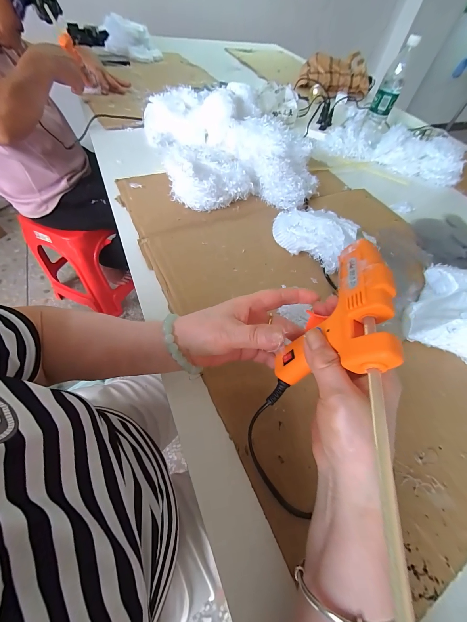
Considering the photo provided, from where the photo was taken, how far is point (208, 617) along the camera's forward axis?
2.288ft

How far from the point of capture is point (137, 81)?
910 mm

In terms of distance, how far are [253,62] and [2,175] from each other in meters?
1.532

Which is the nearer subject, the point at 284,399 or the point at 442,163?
the point at 284,399

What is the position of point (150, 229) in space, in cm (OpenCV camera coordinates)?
(-14.9, -14.7, 43.4)

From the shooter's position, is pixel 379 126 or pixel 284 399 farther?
pixel 379 126

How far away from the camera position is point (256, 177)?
0.521 metres

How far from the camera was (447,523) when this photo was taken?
241 mm

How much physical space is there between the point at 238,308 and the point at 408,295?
0.330m

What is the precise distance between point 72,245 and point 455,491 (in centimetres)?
112.9

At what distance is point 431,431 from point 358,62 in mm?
1535

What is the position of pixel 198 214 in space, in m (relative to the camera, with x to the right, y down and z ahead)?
(-0.069, -0.189, 0.470)

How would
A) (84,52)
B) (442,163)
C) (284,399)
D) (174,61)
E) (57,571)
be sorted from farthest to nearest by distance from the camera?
(174,61), (84,52), (442,163), (284,399), (57,571)

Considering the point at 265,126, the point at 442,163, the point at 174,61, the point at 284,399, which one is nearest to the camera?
the point at 284,399

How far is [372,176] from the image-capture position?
26.41 inches

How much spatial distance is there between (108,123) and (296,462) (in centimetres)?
89.7

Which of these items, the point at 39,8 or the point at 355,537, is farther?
the point at 39,8

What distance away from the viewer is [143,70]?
38.67 inches

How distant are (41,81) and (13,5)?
339mm

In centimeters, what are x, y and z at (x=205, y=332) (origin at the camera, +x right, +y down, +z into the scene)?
(-2.6, 2.0, 22.0)

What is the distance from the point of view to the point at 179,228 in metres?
0.440

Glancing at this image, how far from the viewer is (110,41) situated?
3.664 ft

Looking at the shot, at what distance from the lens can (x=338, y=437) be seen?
0.518 feet
